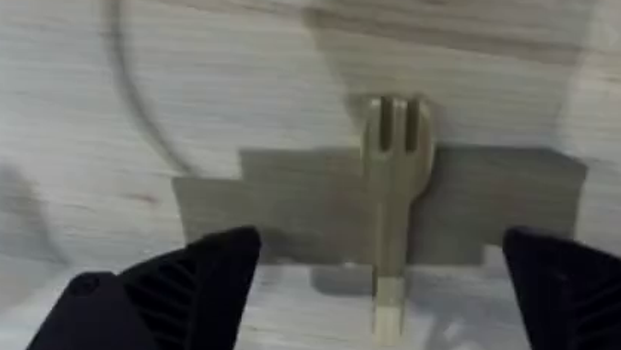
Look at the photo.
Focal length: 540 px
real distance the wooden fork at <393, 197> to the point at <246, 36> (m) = 0.073
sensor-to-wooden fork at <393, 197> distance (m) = 0.193
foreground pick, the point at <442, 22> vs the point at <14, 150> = point at <442, 22>
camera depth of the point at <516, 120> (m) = 0.176
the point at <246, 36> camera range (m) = 0.178
